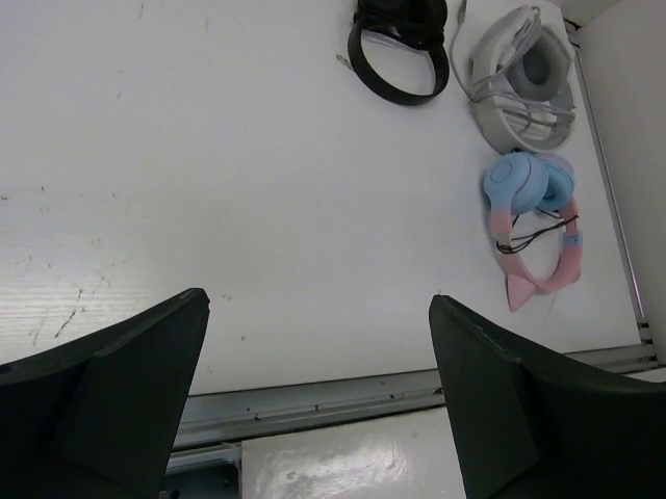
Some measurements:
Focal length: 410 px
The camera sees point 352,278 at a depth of 18 inches.
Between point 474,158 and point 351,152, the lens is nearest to point 351,152.
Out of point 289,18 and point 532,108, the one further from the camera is point 532,108.
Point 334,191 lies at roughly 18 inches from the camera.
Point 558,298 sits 24 inches from the camera.
